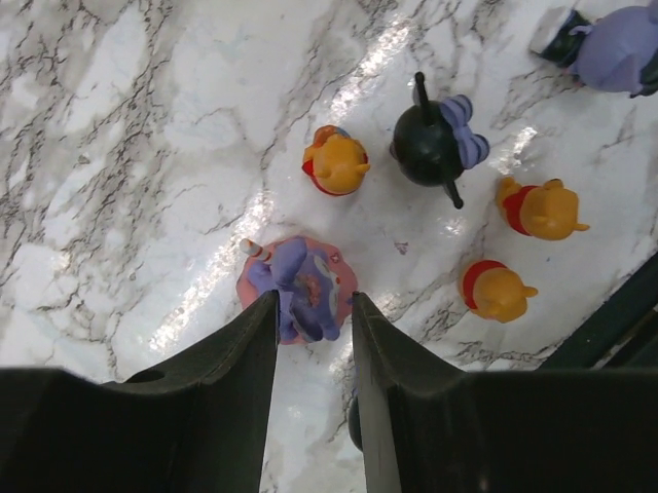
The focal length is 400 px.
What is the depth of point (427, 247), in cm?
22.5
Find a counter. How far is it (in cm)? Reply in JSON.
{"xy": [123, 154], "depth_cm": 22.1}
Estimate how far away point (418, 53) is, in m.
0.21
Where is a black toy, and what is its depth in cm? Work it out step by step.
Position in the image: (427, 145)
Opposite edges: (417, 183), (461, 95)
Span in pixels = sqrt((461 - 417)^2 + (183 - 95)^2) = 98 px
Actual span: about 4.0 cm
Distance from the camera = focal length * actual span / span in pixels = 400 * 4.0 / 98 = 16.3 cm
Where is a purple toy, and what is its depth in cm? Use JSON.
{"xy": [616, 46], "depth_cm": 17.5}
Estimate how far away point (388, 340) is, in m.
0.10
